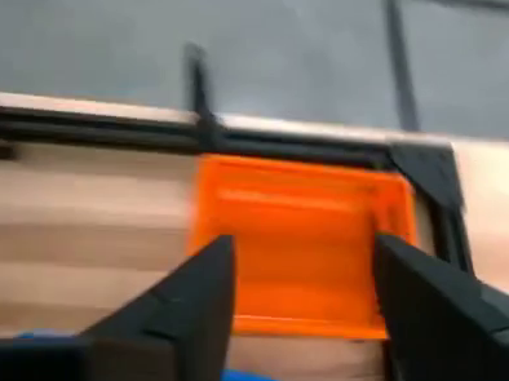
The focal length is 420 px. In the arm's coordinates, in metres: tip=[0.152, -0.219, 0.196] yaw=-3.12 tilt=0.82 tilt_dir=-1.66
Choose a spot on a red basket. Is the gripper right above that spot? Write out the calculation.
Red basket: pixel (302, 243)
Going straight down, the gripper lands at: (254, 327)
Offset right in the picture ~ 0.039 m
Offset up in the picture ~ 0.066 m
Picture right, in the arm's axes = (cos(yaw), sin(yaw)) = (cos(-3.12), sin(-3.12)) = (-1.000, -0.022)
Picture up, in the arm's axes = (-sin(yaw), cos(yaw)) = (0.022, -1.000)
Move = offset right * picture right + offset up * picture up = 0.039 * (-1.000, -0.022) + 0.066 * (0.022, -1.000) = (-0.038, -0.067) m
New position = tip + move = (0.152, -0.219) + (-0.038, -0.067) = (0.114, -0.286) m
Length of the move = sqrt((-0.038)**2 + (-0.067)**2) = 0.077 m
Lined up (within 0.02 m)? 0.077 >= 0.02, so no
